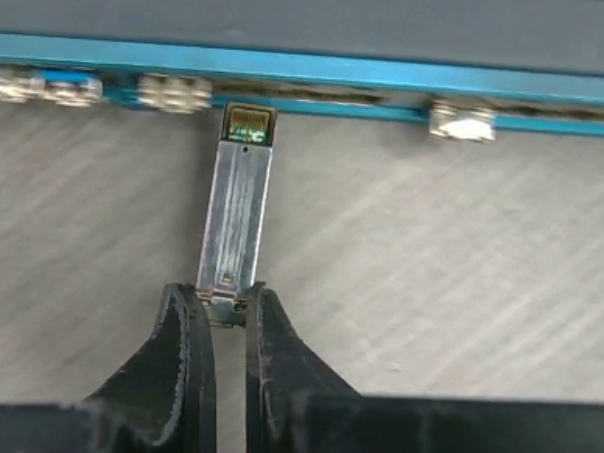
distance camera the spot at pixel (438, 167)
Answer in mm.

171

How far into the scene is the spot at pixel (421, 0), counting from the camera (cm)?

13

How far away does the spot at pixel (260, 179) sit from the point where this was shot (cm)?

15

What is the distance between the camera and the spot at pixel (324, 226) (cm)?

17

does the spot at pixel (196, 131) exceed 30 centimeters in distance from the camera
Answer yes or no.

No.

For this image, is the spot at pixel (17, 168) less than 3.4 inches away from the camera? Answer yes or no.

No.

